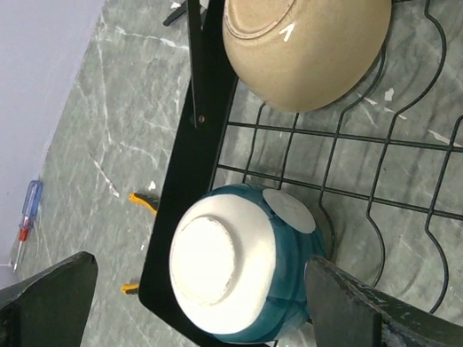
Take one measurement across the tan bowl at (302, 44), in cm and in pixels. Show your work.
Actual size ≈ 9.5 cm
Edge pixels: (228, 55), (376, 55)
Size in the image = 376 - 228 = 148 px
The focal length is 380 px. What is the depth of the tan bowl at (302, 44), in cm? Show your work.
Depth = focal length × actual size / size in the image = 380 × 9.5 / 148 = 24.4 cm
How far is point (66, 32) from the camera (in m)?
0.544
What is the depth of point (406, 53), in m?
0.257
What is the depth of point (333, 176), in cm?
28.5
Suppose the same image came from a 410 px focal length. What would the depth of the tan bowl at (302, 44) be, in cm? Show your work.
Depth = focal length × actual size / size in the image = 410 × 9.5 / 148 = 26.3 cm
